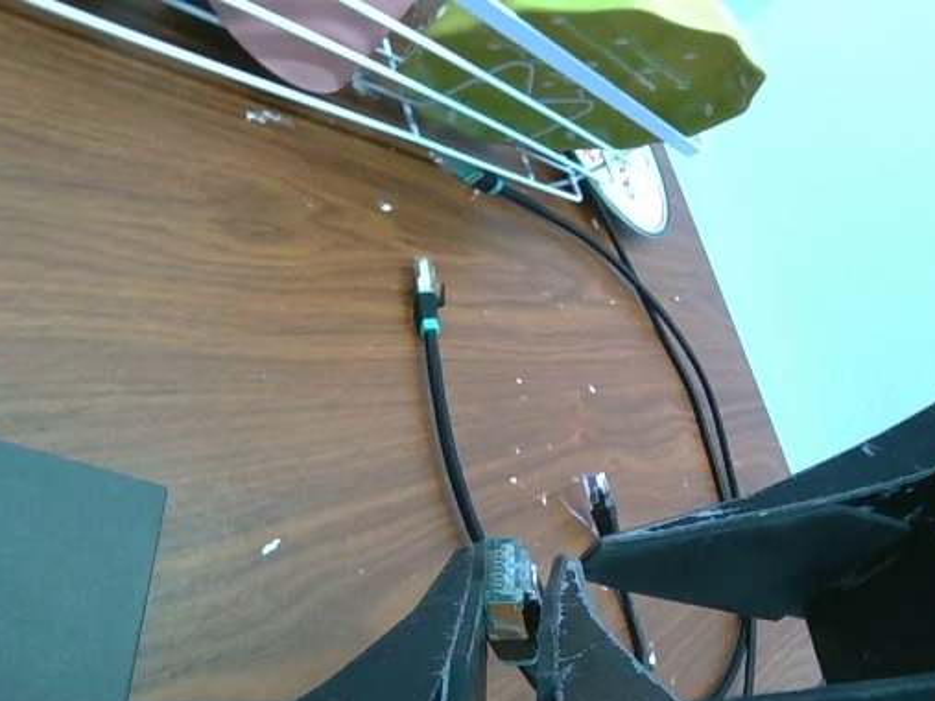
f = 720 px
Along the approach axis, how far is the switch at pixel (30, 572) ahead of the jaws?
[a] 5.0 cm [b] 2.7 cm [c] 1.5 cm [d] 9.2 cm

c

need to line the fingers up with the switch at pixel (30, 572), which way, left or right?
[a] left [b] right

a

